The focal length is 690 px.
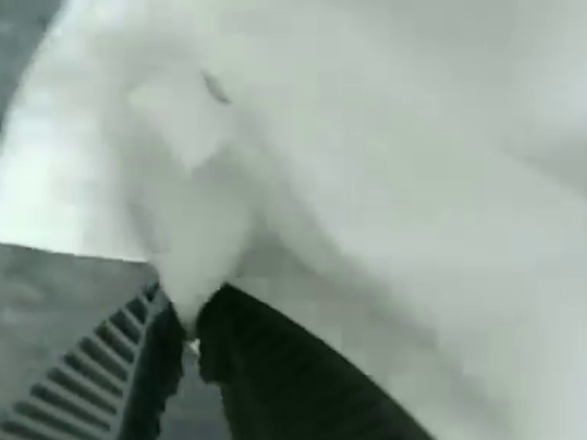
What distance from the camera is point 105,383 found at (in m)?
0.099

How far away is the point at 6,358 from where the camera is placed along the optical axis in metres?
0.158

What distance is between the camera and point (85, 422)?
0.299 feet

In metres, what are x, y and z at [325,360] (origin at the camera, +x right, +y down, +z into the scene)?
(0.005, 0.021, 0.109)

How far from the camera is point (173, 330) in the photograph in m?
0.122

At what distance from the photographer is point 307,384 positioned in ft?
0.337

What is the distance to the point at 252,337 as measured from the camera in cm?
11.5

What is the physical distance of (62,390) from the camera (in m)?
0.097

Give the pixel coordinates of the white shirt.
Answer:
[396, 73]

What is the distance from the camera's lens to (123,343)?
0.107 meters
